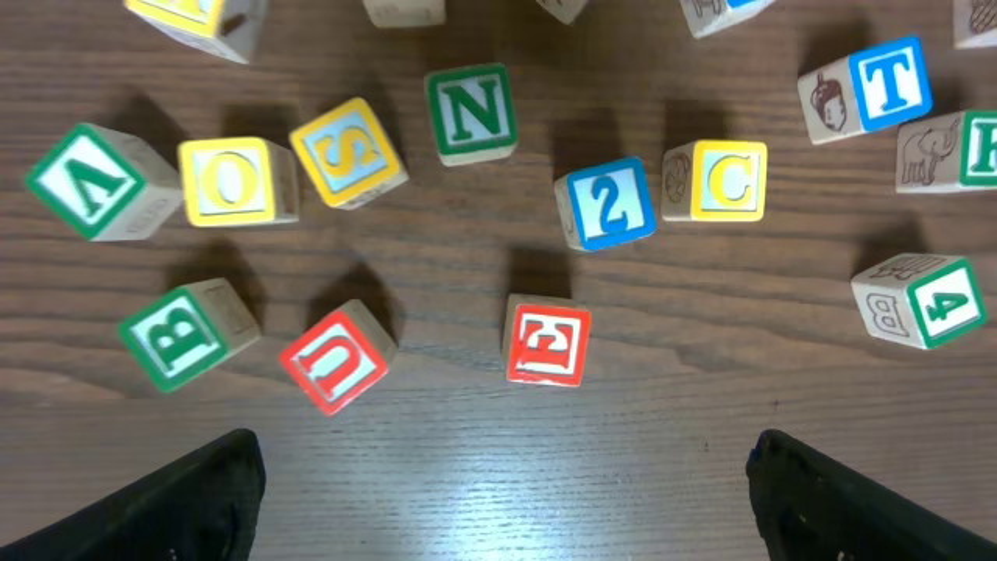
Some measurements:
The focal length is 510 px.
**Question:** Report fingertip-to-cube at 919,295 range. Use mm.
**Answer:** 204 mm

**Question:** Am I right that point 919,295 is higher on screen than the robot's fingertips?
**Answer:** yes

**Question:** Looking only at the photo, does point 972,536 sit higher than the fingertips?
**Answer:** no

